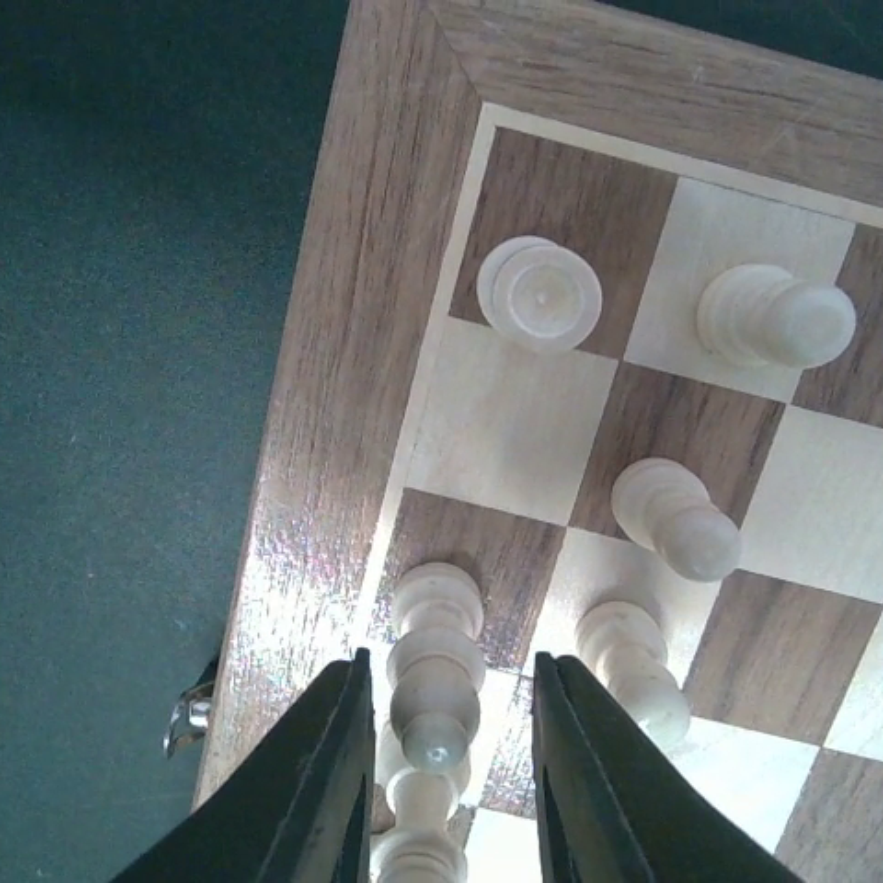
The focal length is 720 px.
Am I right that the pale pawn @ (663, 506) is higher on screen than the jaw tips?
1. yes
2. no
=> 1.
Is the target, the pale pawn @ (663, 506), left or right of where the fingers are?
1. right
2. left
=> 1.
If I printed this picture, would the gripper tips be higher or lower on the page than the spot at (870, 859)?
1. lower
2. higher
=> 2.
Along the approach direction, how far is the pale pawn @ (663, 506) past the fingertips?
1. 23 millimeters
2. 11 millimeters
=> 1.
